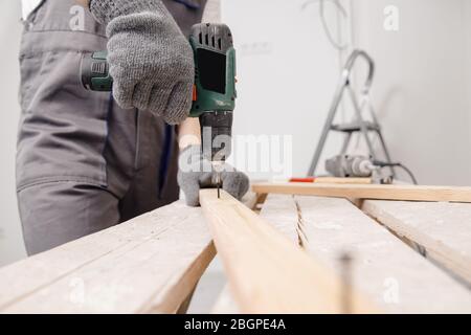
Do you know how wide the cordless drill is?
[1] 15 inches [2] 3 inches [3] 5 inches [4] 8 inches
4
Length of the drill bit (longest side)?
[1] 3 inches [2] 2 inches
2
Between the cordless drill @ <204, 88> and the gray knit work glove @ <206, 176>, how far is it?
[1] 2 inches [2] 5 inches [3] 12 inches
2
